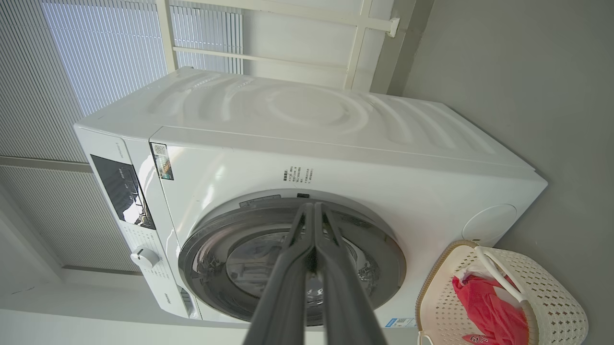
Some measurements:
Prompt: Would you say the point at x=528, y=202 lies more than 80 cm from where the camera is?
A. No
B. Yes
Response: A. No

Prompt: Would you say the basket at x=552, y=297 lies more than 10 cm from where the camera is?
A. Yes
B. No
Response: A. Yes

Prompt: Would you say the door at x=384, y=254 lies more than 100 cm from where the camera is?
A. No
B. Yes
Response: A. No

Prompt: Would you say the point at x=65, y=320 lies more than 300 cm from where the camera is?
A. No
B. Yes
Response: A. No

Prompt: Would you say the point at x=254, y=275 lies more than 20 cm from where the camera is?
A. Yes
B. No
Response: A. Yes

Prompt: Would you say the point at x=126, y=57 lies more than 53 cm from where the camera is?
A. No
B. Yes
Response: B. Yes

